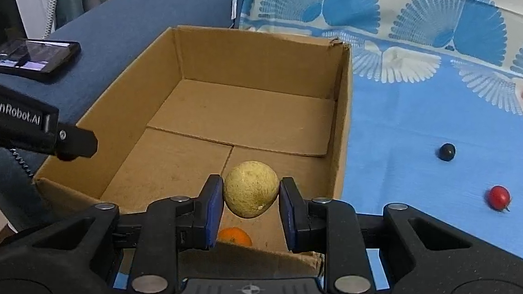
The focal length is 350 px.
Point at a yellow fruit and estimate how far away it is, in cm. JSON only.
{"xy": [252, 189], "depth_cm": 12.5}
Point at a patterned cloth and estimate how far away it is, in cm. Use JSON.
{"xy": [416, 154], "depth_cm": 45.7}
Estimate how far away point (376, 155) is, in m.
0.466
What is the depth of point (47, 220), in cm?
33.8
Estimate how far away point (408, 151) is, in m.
0.465
